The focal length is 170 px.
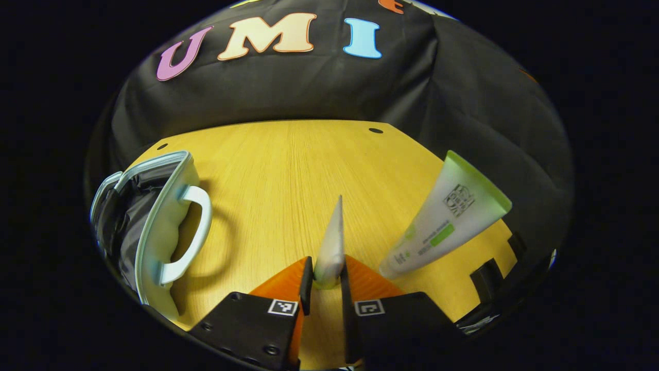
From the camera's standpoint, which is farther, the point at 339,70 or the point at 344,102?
the point at 344,102

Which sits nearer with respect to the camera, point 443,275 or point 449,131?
point 443,275

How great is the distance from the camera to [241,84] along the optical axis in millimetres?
423

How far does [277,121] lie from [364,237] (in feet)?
1.86

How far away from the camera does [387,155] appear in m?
0.41

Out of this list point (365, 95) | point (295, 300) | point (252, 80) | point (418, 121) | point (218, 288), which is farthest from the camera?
point (418, 121)

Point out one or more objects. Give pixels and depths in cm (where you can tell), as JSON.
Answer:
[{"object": "light blue suitcase", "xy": [154, 221]}, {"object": "pale skin care tube", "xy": [332, 242]}, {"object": "wooden table", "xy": [298, 165], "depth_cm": 32.3}]

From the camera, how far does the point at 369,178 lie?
0.31 metres

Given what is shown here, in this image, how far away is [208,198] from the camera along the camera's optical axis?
0.16m

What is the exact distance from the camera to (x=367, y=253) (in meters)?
0.18

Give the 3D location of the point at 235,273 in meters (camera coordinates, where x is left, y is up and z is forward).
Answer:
(0.104, -0.105, 0.138)

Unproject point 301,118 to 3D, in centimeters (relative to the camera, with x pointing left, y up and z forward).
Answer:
(11.2, 32.6, 60.5)

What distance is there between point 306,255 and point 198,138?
1.967 feet

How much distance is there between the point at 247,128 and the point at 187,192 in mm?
426

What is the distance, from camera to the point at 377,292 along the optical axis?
3.10 inches

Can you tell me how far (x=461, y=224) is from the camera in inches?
2.88

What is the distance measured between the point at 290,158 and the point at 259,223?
192 millimetres

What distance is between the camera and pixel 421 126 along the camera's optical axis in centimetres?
73.1
